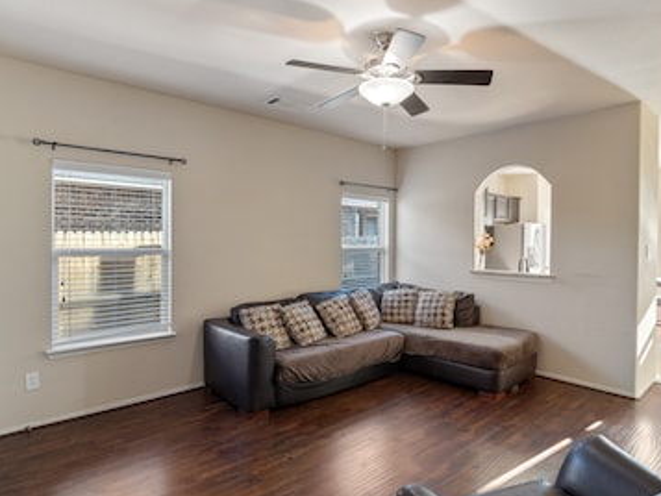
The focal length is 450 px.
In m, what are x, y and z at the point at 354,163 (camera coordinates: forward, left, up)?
(5.34, -0.30, 1.00)

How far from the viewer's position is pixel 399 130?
4890mm

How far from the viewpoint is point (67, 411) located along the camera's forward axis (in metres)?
3.45

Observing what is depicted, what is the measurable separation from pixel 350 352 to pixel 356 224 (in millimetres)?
1962

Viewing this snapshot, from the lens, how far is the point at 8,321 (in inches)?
127

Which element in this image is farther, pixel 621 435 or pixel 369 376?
pixel 369 376

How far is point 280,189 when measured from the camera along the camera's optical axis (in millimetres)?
4637

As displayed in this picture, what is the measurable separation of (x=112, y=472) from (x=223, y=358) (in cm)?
119

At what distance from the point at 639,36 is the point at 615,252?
2035mm

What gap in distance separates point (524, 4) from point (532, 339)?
311 centimetres

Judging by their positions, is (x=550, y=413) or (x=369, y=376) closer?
(x=550, y=413)

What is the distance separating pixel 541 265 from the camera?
583cm

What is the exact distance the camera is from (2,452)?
2971 millimetres

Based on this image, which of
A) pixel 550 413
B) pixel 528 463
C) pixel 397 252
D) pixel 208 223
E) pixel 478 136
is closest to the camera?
pixel 528 463

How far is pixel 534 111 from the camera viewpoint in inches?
159

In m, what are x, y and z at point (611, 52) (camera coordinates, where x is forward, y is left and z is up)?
(2.69, -1.75, 1.21)

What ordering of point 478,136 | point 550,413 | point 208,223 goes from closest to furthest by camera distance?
1. point 550,413
2. point 208,223
3. point 478,136

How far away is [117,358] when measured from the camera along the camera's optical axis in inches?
144

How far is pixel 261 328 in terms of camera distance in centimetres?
398

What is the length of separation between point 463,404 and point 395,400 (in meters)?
0.57

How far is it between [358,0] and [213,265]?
2692mm

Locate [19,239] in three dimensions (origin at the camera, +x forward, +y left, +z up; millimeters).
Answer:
(3255, 2145, 61)

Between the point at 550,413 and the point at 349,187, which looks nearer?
the point at 550,413
